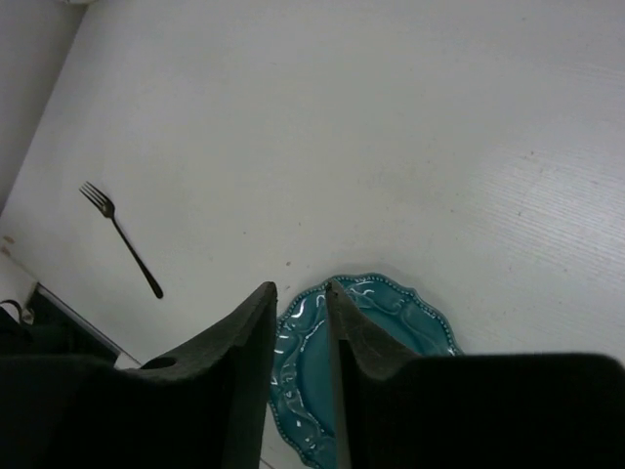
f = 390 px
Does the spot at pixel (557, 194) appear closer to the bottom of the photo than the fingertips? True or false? False
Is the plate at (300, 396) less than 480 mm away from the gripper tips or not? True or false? True
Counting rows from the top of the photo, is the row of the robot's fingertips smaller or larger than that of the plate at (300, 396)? Smaller
